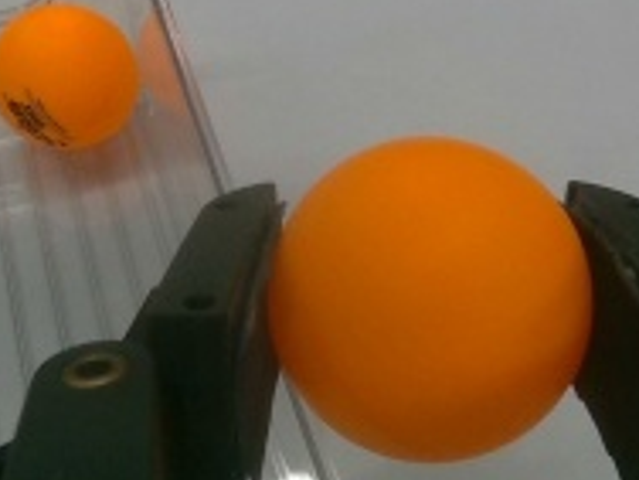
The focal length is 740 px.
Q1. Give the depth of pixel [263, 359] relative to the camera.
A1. 0.090 m.

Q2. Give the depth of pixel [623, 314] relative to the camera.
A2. 0.069 m.

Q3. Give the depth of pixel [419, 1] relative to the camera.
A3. 0.278 m.

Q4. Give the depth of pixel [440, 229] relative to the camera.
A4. 0.071 m.

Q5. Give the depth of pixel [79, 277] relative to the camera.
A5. 0.206 m.

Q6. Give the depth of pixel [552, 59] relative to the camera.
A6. 0.270 m.

